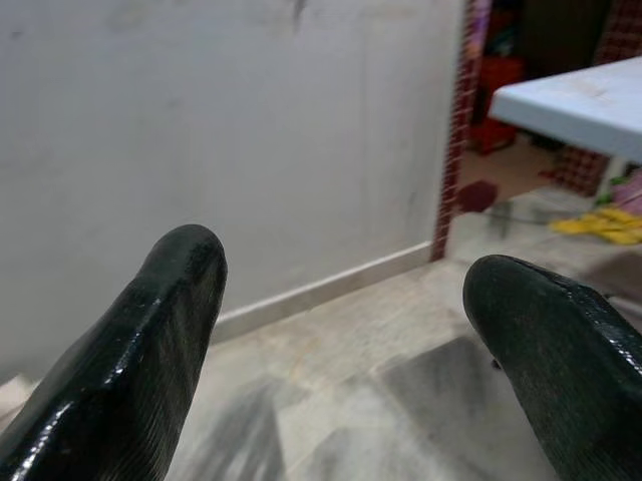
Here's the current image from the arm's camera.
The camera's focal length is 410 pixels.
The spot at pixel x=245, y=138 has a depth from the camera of 92 cm.
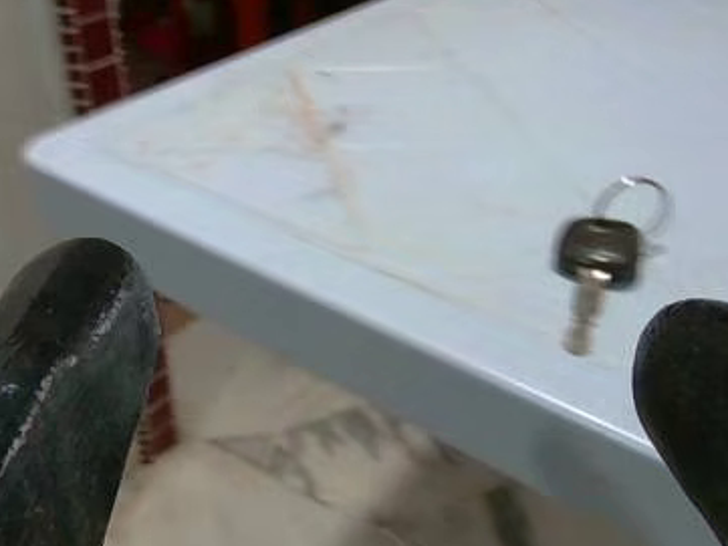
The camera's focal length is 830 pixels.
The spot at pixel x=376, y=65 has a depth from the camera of 51 cm.
